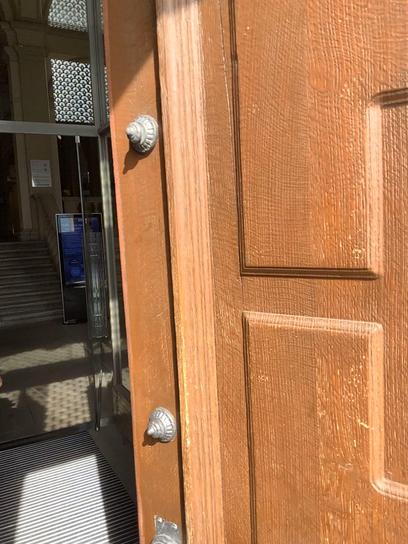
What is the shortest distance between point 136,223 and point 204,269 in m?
0.16

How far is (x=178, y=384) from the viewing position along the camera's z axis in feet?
2.57

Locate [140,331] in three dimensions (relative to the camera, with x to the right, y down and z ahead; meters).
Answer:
(-0.12, 0.12, 0.83)

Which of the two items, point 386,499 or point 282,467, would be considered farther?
point 282,467

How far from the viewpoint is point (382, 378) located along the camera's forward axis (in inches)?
24.2

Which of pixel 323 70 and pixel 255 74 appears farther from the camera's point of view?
pixel 255 74

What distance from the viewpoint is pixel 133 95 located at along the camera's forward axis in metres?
0.77

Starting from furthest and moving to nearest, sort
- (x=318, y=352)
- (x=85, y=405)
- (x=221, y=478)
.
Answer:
(x=85, y=405), (x=221, y=478), (x=318, y=352)

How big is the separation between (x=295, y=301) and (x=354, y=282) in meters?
0.09

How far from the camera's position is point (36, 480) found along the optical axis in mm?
2836

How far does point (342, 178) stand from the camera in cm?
59

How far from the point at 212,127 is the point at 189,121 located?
4 centimetres

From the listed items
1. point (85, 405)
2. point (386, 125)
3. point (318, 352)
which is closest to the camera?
point (386, 125)

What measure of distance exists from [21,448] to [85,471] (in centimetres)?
67

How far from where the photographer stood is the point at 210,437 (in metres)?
0.78

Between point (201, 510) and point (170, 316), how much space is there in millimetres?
345

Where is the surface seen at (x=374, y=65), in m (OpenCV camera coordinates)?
(0.21, -0.24, 0.55)

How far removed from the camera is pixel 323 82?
1.92 feet

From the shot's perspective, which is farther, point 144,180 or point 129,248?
point 129,248

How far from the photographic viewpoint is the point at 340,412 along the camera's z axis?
0.63 meters

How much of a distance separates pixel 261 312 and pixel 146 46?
473mm

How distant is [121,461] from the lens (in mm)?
2992

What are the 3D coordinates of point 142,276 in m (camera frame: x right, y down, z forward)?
(-0.11, 0.02, 0.82)
